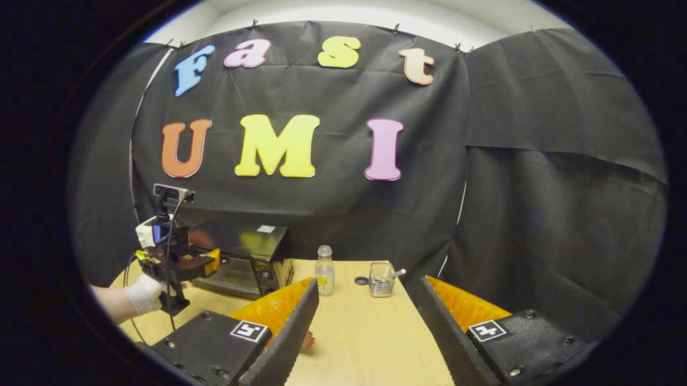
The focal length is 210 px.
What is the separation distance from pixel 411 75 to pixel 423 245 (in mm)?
935

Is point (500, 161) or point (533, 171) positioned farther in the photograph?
point (500, 161)

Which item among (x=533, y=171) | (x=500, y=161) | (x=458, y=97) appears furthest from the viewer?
(x=458, y=97)

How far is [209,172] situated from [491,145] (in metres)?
1.238

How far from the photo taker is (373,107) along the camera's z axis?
31.02 inches

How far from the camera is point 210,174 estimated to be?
0.770m

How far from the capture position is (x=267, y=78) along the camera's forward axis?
725 mm

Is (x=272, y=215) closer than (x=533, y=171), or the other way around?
(x=533, y=171)

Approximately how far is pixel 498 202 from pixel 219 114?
1.274 metres

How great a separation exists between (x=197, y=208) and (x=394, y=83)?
112.4 cm

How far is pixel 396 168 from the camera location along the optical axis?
82.5cm

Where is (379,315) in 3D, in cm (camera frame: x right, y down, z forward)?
(9.2, 39.0, 46.2)

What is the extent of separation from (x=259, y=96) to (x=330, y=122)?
1.164 feet

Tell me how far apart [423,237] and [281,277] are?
68.5 centimetres

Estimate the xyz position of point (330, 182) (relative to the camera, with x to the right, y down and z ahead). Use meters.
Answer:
(-0.054, -0.050, 0.825)

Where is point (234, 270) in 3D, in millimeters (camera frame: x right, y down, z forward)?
(-310, 236, 463)

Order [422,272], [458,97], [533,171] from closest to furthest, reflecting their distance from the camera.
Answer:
[533,171] → [458,97] → [422,272]

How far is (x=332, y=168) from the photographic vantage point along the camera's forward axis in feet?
2.691

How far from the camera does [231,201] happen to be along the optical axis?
80.0cm

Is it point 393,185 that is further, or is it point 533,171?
point 393,185

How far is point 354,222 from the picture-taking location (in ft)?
2.822

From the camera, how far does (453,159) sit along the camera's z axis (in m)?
0.833

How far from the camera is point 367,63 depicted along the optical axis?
0.747m
